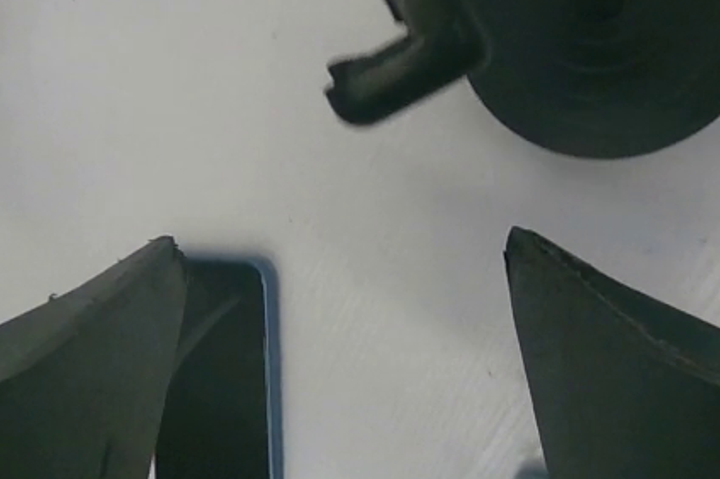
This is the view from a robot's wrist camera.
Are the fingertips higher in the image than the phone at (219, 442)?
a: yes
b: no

a

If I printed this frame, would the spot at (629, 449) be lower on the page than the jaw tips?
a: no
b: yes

b

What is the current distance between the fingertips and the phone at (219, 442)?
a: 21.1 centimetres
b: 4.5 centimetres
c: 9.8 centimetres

a

